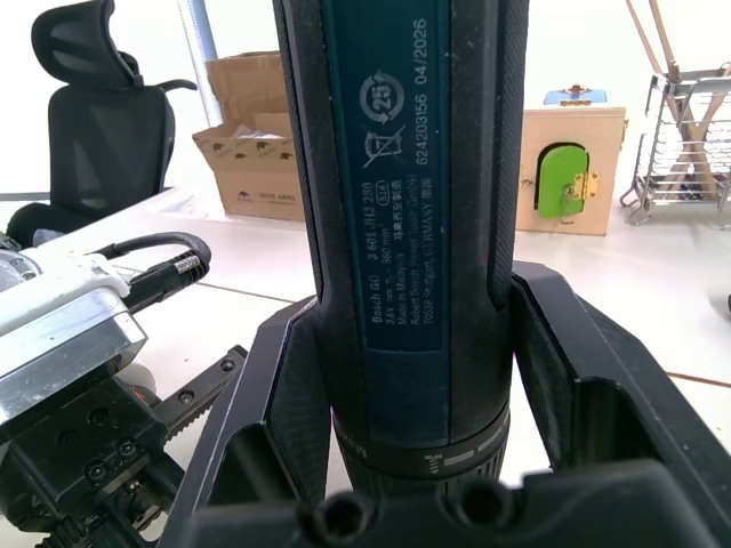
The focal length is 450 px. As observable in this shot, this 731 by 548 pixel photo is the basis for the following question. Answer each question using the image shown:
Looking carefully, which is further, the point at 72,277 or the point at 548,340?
the point at 72,277

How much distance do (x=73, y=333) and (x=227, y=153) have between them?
49.9 centimetres

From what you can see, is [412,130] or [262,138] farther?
[262,138]

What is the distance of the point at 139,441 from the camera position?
0.442 feet

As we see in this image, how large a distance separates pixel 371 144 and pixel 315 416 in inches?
1.91

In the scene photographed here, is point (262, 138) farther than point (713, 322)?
Yes

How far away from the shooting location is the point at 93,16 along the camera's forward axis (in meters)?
0.931

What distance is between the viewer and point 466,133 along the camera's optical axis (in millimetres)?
61

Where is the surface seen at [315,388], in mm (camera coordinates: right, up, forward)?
(-10, -21, 83)

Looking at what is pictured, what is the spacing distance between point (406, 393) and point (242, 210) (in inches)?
22.05

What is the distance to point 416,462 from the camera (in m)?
0.085

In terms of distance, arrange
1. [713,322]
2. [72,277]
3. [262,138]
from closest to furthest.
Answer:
[72,277], [713,322], [262,138]

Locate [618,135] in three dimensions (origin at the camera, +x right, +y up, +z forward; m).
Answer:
(0.228, 0.129, 0.399)

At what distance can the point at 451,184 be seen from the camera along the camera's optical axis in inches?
2.49

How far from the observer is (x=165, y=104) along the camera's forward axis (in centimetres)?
93.5

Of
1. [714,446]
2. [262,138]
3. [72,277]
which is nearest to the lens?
[714,446]

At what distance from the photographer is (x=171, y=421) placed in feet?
0.491

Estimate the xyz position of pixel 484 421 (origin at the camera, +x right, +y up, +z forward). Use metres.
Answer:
(0.022, -0.027, 0.084)

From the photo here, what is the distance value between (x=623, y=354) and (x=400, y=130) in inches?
1.75

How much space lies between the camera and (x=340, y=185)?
6.5 cm

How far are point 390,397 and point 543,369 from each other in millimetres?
27

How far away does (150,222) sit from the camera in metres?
0.590
